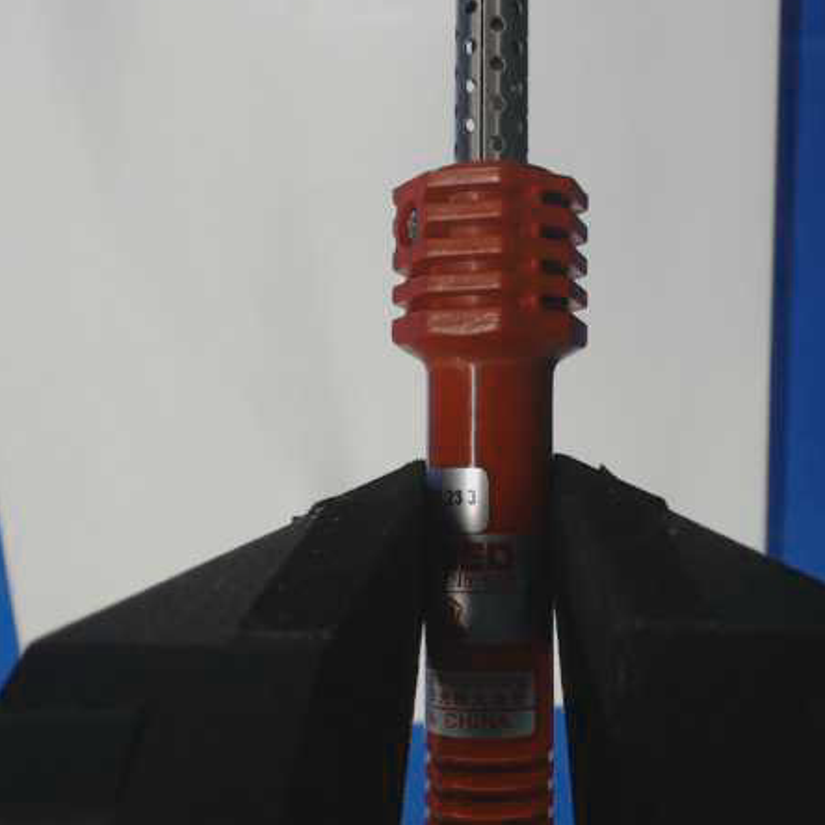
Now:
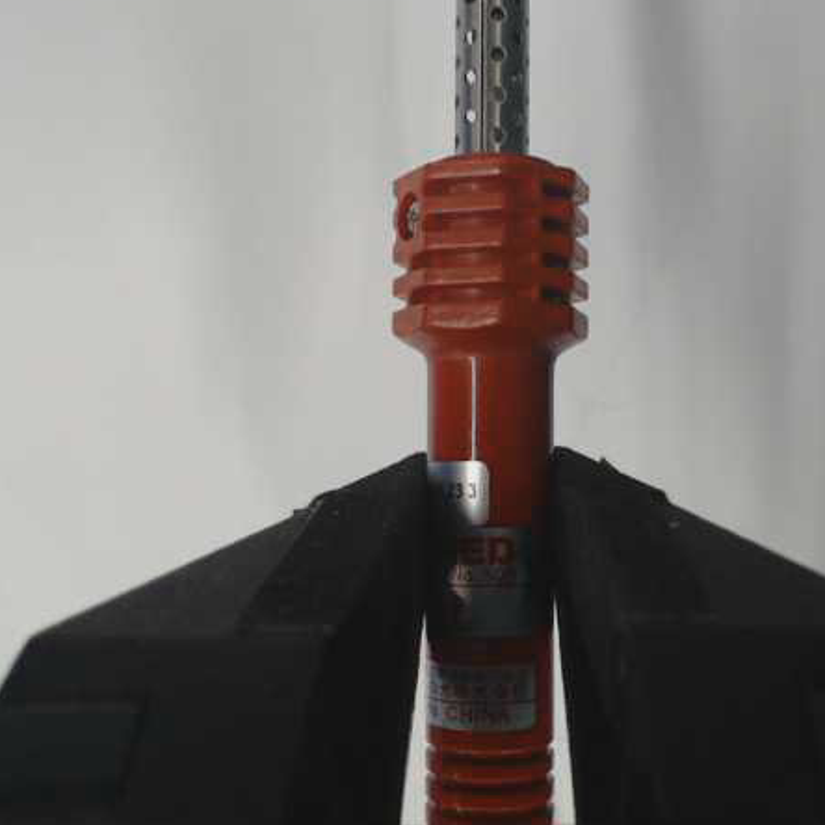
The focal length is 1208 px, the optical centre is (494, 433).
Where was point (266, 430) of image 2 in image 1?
[278, 337]
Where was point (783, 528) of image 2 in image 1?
[650, 412]
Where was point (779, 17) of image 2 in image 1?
[624, 47]
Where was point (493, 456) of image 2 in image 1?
moved
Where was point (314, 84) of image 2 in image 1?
[312, 93]
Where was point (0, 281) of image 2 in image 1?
[96, 230]
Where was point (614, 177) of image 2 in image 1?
hidden
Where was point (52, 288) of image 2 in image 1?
[132, 235]
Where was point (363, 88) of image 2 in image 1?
[345, 95]
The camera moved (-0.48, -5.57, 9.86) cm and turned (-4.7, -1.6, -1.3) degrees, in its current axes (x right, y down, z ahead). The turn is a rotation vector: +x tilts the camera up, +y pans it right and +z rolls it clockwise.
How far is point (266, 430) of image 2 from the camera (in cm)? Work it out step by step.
Match in image 1: (278, 337)
Lens distortion: small
Corrected for the turn = (278, 337) rotated by (4.7, 1.6, 1.3) degrees = (314, 233)
Shift in y = 233 − 430 = -197 px
Pixels from centre = 233 − 433 = -200 px
Depth = (focal length × move down − pixels from centre × move ahead) ÷ shift = (1208 × (-5.57) − (-200) × 9.86) ÷ (-197) = (-6728.56 − (-1972)) ÷ (-197) = -4756.56 ÷ (-197) = 24.1 cm
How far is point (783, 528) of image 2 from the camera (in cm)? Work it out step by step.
Match in image 1: (650, 412)
Lens distortion: small
Corrected for the turn = (650, 412) rotated by (4.7, 1.6, 1.3) degrees = (687, 316)
Shift in y = 316 − 528 = -212 px
Pixels from centre = 316 − 433 = -117 px
Depth = (focal length × move down − pixels from centre × move ahead) ÷ shift = (1208 × (-5.57) − (-117) × 9.86) ÷ (-212) = (-6728.56 − (-1153.62)) ÷ (-212) = -5574.94 ÷ (-212) = 26.3 cm
